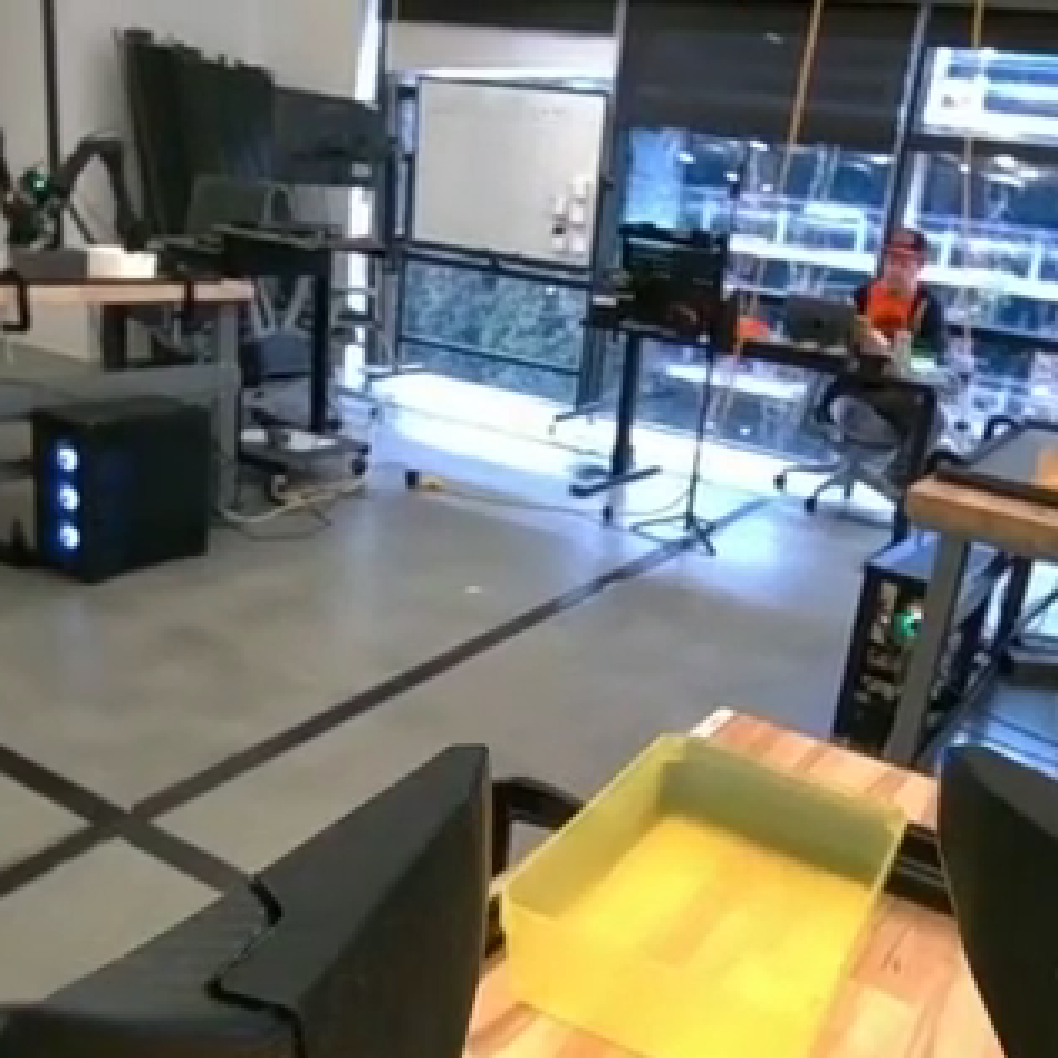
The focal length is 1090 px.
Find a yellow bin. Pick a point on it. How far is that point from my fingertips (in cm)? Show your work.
Where the fingertips would meet: at (717, 796), depth ~ 11.0 cm
Yellow bin: at (691, 902), depth ~ 71.8 cm
Forward = object depth - fingertip depth = 71.8 - 11.0 = 60.8 cm
Right of the fingertips ~ 3.9 cm
Down from the fingertips ~ 17.7 cm
Total distance = sqrt(forward**2 + right**2 + down**2) = sqrt(60.8**2 + 3.9**2 + 17.7**2) = 63.4 cm
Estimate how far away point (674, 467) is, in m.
4.986
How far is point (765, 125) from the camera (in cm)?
470.3
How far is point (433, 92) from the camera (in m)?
5.333
